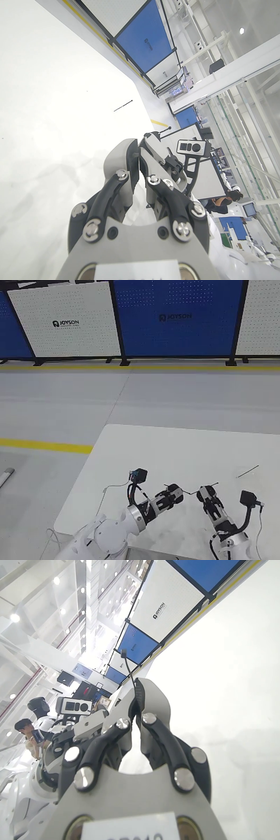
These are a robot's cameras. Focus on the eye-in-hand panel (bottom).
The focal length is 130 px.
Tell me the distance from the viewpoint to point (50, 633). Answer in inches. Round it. Roughly 161 in from the viewpoint.
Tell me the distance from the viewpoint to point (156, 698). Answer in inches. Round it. Roughly 4 in from the viewpoint.
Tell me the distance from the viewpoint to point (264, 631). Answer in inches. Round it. Roughly 7 in from the viewpoint.
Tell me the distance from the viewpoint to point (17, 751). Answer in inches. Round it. Roughly 188 in from the viewpoint.
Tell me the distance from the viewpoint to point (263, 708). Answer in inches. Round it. Roughly 6 in from the viewpoint.
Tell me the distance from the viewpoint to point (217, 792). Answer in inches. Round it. Roughly 6 in from the viewpoint.
